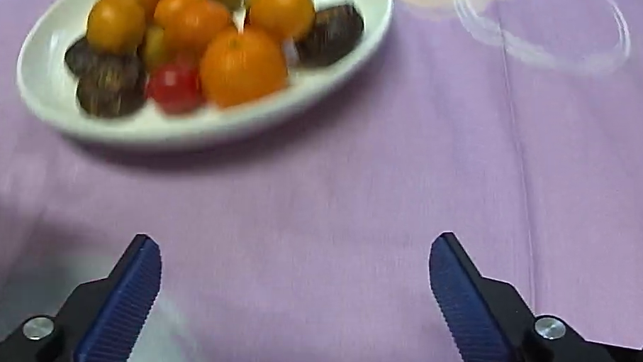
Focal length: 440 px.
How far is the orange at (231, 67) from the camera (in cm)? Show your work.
Physical size ≈ 4.4 cm
Endpoints: (200, 77), (282, 53)
Size in the image = √((282 - 200)² + (77 - 53)²) = 85 px
Depth = focal length · physical size / size in the image = 440 · 4.4 / 85 = 22.8 cm
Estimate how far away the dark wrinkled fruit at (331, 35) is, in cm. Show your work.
Physical size ≈ 4.4 cm
Endpoints: (311, 66), (352, 4)
Size in the image = √((352 - 311)² + (66 - 4)²) = 74 px
Depth = focal length · physical size / size in the image = 440 · 4.4 / 74 = 26.2 cm
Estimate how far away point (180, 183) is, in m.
0.213
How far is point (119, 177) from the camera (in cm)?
21.7
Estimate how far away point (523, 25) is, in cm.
27.8
